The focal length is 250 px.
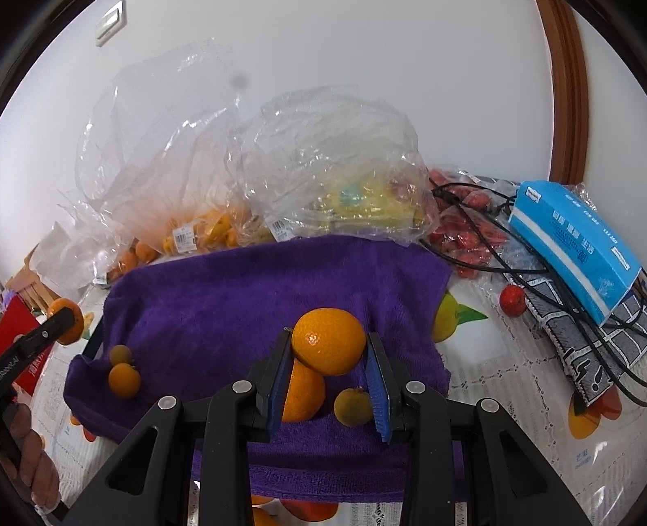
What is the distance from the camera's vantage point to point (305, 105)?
4.33 inches

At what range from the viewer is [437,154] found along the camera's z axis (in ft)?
1.15

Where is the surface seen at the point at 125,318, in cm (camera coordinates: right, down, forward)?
(-24.1, 6.4, 23.0)

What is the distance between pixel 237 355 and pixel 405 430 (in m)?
0.16

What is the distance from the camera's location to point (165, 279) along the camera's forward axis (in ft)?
0.88

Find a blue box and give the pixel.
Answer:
[577, 247]

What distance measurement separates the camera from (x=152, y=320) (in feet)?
0.79

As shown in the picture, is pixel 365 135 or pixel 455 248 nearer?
pixel 365 135

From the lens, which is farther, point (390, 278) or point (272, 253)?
point (272, 253)

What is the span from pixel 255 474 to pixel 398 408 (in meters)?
0.09

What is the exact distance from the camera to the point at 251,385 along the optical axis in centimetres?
7.4

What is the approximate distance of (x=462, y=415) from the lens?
0.204 feet

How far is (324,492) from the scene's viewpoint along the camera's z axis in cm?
8.1

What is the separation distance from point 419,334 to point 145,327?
284mm

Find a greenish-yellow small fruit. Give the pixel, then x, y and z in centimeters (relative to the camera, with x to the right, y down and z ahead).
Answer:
[353, 406], at (1.7, 8.0, 12.4)

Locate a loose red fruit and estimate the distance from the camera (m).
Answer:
[513, 300], 0.164 m

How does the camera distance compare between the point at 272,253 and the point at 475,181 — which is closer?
the point at 272,253

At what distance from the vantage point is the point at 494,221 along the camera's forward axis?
223 mm

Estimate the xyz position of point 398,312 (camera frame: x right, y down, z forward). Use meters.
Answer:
(0.049, 0.032, 0.158)

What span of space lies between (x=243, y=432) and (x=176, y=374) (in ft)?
0.55
